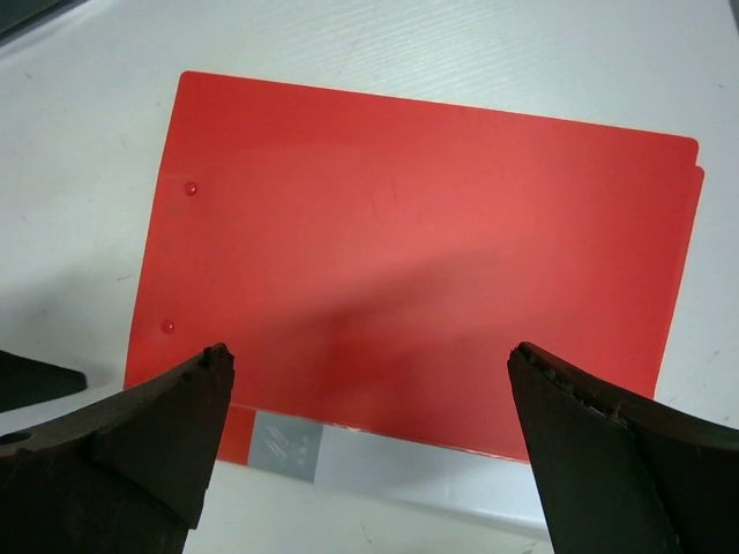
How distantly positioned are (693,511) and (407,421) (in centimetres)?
21.9

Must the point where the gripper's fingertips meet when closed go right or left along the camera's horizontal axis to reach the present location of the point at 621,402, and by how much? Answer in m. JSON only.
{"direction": "right", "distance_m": 0.054}

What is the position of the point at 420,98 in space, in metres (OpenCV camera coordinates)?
(0.034, -0.107, 0.262)

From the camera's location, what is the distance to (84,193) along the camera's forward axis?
293 mm

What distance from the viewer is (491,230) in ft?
0.86

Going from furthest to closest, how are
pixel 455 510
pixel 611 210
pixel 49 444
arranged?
pixel 455 510 > pixel 611 210 > pixel 49 444

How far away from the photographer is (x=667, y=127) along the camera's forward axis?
0.814 feet

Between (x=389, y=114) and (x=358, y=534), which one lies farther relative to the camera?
(x=358, y=534)

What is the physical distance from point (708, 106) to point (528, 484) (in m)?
0.24

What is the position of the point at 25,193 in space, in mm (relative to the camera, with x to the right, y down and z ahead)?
(-222, -58, 298)

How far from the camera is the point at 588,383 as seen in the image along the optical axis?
0.329ft

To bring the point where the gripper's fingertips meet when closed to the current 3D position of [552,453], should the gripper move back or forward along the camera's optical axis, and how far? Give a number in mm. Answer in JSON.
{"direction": "back", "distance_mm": 38}

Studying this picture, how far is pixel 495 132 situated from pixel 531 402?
18.2cm

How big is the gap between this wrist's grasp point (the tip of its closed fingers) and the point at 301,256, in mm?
138

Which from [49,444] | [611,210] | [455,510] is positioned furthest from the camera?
[455,510]

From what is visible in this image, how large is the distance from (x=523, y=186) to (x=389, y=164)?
0.259 ft

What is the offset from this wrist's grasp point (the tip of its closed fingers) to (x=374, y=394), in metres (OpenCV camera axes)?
(0.009, 0.045, 0.126)

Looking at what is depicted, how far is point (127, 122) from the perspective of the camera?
286mm

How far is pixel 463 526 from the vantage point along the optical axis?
283 millimetres

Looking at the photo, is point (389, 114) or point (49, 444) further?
point (389, 114)

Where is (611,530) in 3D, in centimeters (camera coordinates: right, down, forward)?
(4.7, 4.7, 8.4)

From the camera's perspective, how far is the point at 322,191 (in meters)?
0.27

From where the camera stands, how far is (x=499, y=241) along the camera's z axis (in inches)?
10.31

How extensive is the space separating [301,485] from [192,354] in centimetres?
11.0

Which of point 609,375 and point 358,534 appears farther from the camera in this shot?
point 358,534

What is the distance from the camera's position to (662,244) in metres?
0.25

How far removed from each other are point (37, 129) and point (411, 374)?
287mm
